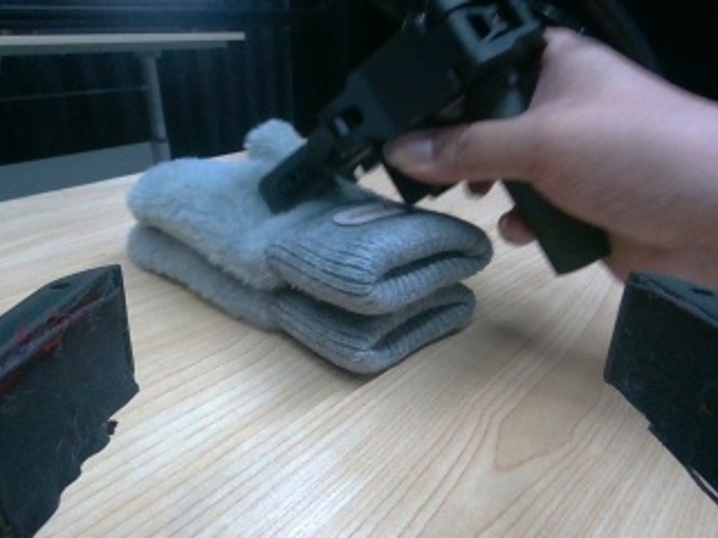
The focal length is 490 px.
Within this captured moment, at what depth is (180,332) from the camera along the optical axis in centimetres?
24.1

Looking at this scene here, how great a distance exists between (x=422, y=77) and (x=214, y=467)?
0.16 meters

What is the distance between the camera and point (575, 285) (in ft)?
0.97

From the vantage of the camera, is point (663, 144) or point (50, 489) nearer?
point (50, 489)

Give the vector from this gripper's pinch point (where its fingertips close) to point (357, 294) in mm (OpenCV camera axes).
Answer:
(-2, 2, 73)

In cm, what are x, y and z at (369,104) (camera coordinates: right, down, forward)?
(0.4, -6.2, 18.4)

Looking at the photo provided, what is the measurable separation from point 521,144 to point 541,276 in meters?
0.14

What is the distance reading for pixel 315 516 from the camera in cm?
15.1

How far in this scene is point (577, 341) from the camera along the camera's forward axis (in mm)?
243

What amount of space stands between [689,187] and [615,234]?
0.108 ft

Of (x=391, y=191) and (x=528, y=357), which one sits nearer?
(x=528, y=357)

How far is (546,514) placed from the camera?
0.510ft

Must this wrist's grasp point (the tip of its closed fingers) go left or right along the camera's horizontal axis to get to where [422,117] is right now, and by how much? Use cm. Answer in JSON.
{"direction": "right", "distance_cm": 2.2}

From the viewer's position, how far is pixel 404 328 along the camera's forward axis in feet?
0.73

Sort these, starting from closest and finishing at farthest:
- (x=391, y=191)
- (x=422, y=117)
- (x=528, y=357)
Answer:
1. (x=422, y=117)
2. (x=528, y=357)
3. (x=391, y=191)

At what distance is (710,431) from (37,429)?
96 millimetres

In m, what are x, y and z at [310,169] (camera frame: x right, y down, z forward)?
(-0.022, -0.045, 0.218)

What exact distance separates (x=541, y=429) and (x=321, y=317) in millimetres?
97

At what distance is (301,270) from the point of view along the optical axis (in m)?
0.20

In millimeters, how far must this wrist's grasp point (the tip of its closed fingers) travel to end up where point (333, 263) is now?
79

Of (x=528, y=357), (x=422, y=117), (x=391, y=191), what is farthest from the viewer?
(x=391, y=191)

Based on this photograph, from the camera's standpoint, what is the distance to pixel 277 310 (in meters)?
0.23

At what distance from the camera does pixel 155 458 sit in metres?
0.17

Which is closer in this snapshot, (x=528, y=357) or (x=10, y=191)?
(x=528, y=357)

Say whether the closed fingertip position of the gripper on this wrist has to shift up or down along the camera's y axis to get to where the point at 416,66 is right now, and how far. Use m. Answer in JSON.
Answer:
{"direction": "up", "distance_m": 0.080}

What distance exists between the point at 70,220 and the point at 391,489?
13.95 inches

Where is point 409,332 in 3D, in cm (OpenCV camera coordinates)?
(2.2, 2.9, 22.3)
